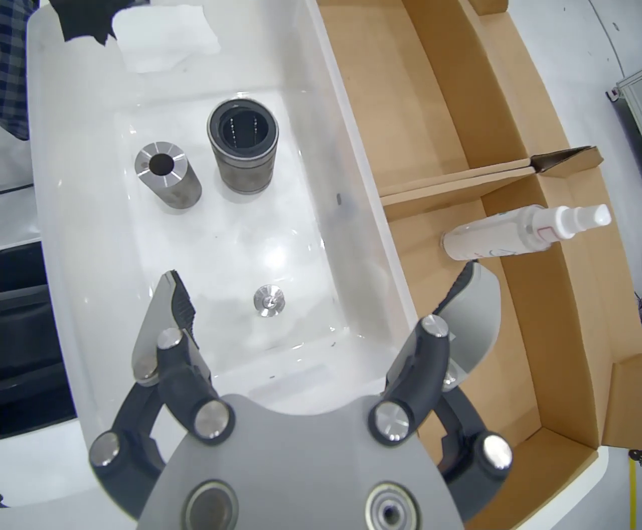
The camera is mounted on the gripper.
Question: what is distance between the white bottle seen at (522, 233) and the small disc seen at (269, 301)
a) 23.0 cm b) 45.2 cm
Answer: a

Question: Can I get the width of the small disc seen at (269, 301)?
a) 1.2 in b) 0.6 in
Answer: a

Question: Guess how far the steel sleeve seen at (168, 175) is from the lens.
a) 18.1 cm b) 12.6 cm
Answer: a

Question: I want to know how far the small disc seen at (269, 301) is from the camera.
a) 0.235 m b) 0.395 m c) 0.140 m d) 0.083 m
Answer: a

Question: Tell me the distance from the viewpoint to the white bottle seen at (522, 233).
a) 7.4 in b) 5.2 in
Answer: a

